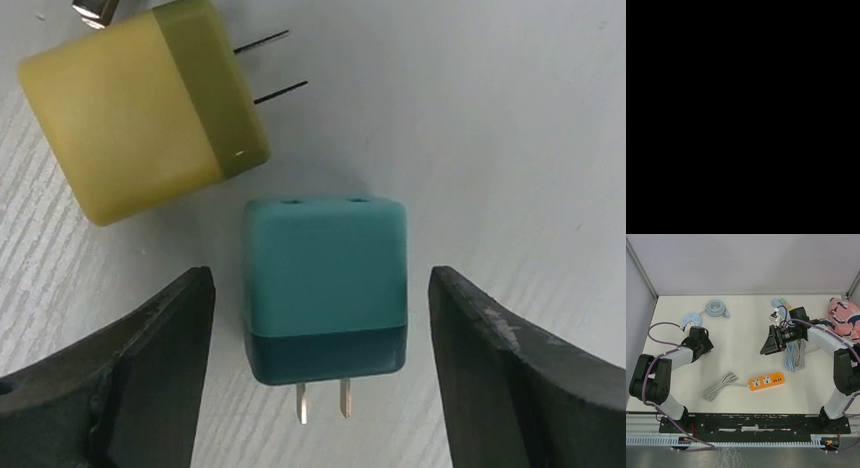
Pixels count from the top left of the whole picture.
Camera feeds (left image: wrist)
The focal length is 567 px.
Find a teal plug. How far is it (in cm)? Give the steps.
Pixel: (326, 286)
Endpoints: (324, 198), (324, 381)
Apparent size = 381 - 198 = 183 px
True size ≈ 4.6 cm
Depth = focal length × true size / apparent size = 567 × 4.6 / 183 = 14.3 cm
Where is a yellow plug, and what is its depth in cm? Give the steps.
Pixel: (137, 110)
Endpoints: (51, 149), (240, 73)
Apparent size = √((240 - 51)² + (149 - 73)²) = 204 px
True size ≈ 4.4 cm
Depth = focal length × true size / apparent size = 567 × 4.4 / 204 = 12.2 cm
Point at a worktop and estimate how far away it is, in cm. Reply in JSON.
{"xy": [617, 90], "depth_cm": 18.3}
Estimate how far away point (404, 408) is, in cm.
17.9
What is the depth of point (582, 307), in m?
0.19
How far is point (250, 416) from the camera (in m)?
0.17
